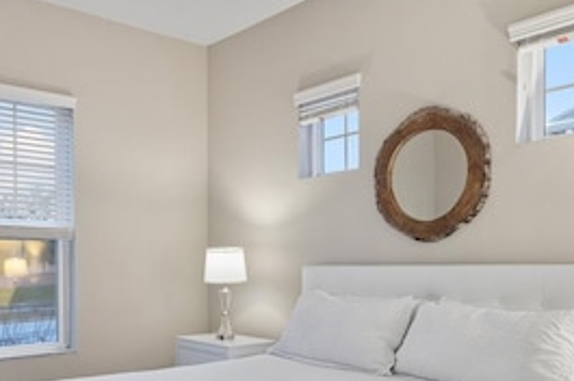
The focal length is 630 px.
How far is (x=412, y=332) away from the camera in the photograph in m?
2.88

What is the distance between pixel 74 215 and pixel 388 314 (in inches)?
85.9

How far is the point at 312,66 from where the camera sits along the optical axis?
4.17 metres

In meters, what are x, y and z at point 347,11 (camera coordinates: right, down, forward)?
(0.34, -1.04, 3.99)

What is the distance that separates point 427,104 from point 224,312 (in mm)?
1883

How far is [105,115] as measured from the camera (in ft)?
14.1

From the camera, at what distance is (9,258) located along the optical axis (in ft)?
12.6

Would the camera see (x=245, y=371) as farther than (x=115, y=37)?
No

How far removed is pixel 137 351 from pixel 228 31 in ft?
7.81

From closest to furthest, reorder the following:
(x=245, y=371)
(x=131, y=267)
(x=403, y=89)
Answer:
(x=245, y=371) < (x=403, y=89) < (x=131, y=267)

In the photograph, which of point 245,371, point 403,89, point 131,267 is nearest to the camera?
point 245,371

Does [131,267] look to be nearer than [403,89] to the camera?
No

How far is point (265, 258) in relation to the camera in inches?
172

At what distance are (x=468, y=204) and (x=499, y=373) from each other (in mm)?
1008

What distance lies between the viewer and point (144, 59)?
458 centimetres

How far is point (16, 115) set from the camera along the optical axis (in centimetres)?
390

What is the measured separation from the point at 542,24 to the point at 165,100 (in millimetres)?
2612

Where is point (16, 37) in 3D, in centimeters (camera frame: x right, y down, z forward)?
(-168, -92, 392)

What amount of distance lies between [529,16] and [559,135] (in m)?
0.57

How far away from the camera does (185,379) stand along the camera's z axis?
105 inches

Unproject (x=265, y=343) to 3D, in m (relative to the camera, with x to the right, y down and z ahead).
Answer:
(-0.15, 1.00, 4.00)

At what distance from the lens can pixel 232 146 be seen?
469cm
